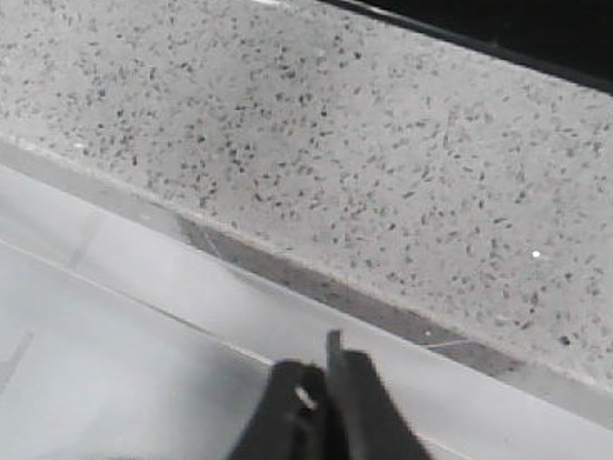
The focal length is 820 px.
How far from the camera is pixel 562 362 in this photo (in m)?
0.226

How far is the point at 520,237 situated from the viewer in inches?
9.43

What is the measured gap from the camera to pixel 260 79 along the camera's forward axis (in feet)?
0.883

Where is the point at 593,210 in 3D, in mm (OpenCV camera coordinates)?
(84, -6, 239)

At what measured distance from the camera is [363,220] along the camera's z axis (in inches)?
9.75

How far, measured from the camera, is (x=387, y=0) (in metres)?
0.268

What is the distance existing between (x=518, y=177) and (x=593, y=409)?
69 mm

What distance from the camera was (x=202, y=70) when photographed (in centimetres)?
27.3

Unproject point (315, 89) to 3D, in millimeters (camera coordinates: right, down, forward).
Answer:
(3, -46, 265)

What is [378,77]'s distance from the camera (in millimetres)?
264

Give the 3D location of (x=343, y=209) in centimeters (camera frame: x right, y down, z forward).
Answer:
(1.1, -0.6, 25.0)

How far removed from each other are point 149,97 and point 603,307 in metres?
0.156

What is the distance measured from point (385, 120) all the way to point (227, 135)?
0.167 ft

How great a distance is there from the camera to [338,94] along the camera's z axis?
26.3cm

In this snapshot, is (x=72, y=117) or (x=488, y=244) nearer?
(x=488, y=244)

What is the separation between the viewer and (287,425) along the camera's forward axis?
94 mm

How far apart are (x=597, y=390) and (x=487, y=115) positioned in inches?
3.43

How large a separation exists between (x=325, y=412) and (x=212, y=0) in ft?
0.700

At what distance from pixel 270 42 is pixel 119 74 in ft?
0.172
